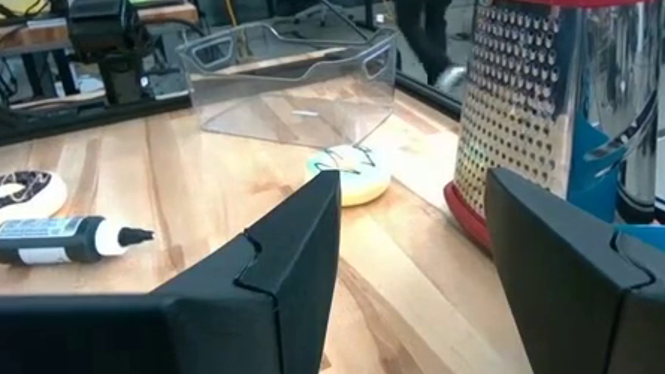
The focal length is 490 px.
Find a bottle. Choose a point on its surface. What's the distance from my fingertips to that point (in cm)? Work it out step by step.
Where the fingertips would meet: pixel (426, 199), depth ≈ 10.9 cm
Bottle: pixel (42, 241), depth ≈ 37.1 cm
Ahead = object depth − fingertip depth = 37.1 − 10.9 = 26.2 cm
Right of the fingertips ≈ -26.9 cm
Down from the fingertips ≈ 7.8 cm
Straight-line distance = √(ahead² + right² + down²) = √(26.2² + (-26.9)² + 7.8²) = 38.4 cm
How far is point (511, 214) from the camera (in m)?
0.090
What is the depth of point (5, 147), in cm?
61.4
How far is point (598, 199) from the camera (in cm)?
29.8
